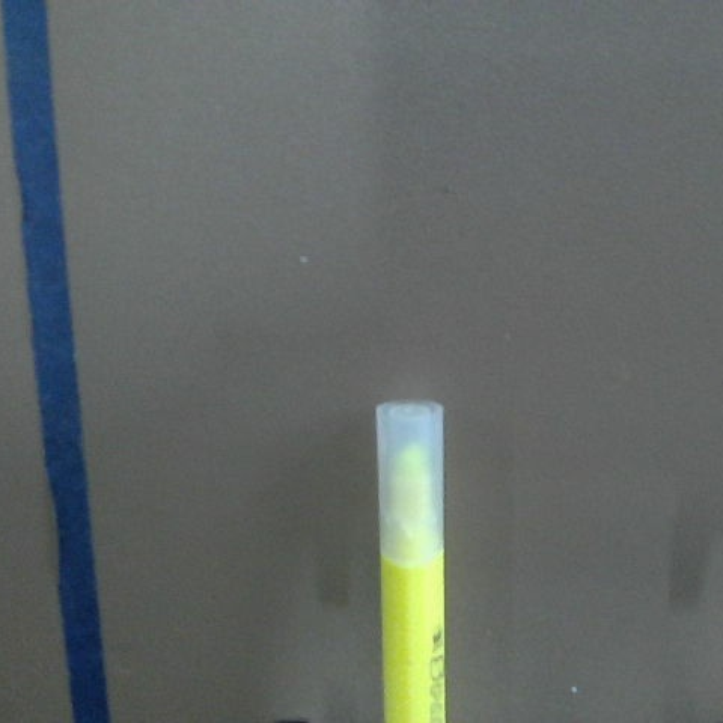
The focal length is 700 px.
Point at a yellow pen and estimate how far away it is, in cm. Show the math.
Location: (408, 425)
Opposite edges: (381, 562), (443, 561)
Span in the image = sqrt((443 - 381)^2 + (562 - 561)^2) = 62 px
Physical span: about 1.5 cm
Distance = focal length * physical span / span in the image = 700 * 1.5 / 62 = 16.9 cm
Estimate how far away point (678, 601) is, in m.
0.180
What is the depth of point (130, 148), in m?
0.157
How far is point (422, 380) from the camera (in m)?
0.168
